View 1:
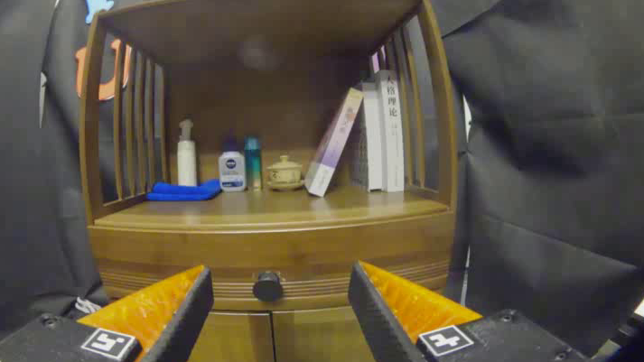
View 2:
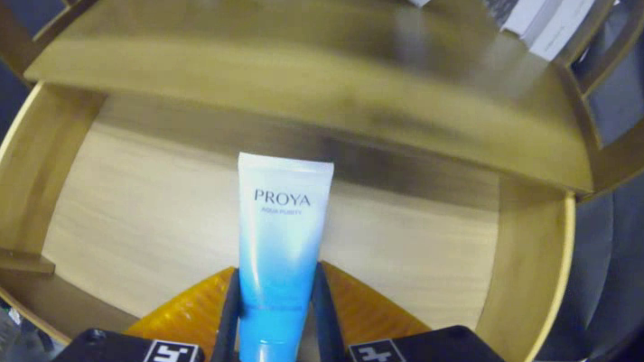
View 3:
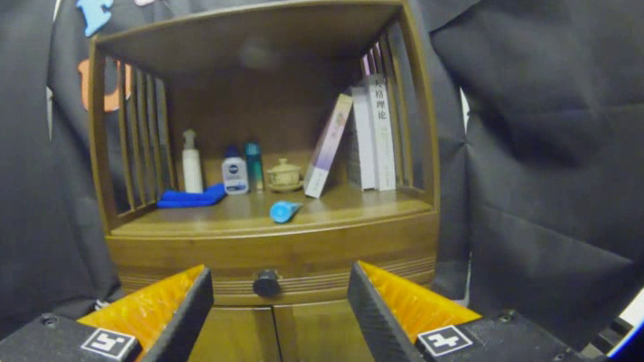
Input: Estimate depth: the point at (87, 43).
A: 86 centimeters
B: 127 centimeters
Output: A
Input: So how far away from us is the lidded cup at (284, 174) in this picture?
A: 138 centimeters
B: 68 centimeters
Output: B
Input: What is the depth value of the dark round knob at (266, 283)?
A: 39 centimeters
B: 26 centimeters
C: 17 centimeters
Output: A
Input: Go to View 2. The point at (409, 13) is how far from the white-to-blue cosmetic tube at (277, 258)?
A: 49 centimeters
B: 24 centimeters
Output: B
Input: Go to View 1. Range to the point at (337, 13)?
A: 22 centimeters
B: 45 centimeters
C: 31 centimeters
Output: B
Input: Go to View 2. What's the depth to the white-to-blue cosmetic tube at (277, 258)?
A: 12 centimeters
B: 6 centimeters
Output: A
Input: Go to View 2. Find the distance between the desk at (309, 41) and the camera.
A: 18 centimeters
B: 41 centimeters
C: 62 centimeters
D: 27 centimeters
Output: A
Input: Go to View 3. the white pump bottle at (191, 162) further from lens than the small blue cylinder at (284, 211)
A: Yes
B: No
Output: A
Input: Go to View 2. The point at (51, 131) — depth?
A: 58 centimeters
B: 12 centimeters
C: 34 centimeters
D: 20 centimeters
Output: D
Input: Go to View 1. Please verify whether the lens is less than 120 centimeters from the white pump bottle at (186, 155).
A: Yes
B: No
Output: A
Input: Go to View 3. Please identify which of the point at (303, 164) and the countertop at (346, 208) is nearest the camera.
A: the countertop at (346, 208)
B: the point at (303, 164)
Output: A
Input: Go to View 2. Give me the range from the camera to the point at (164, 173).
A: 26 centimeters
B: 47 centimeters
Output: A
